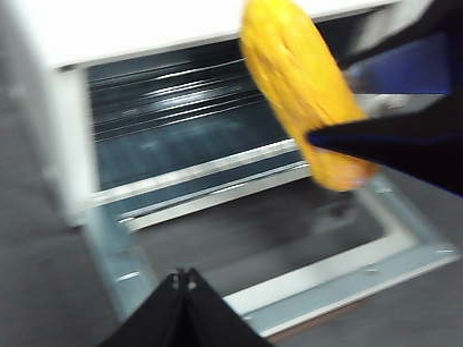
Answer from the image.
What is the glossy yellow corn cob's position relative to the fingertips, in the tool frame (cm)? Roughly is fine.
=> That's 6 cm to the right, 3 cm up and 18 cm forward.
